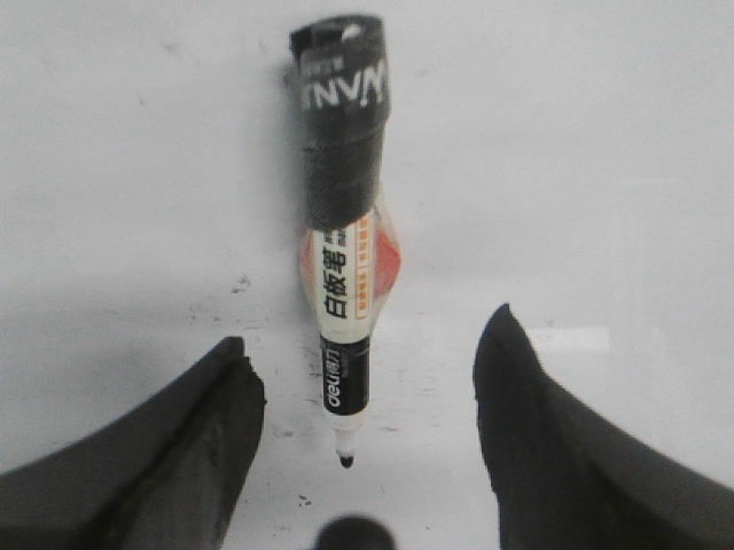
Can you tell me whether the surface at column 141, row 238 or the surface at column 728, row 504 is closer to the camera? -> the surface at column 728, row 504
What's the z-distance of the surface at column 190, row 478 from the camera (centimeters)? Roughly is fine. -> roughly 9 cm
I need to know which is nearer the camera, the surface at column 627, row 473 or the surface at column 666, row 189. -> the surface at column 627, row 473
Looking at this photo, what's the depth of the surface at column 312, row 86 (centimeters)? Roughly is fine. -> roughly 12 cm
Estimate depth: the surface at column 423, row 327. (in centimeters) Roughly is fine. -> roughly 19 cm
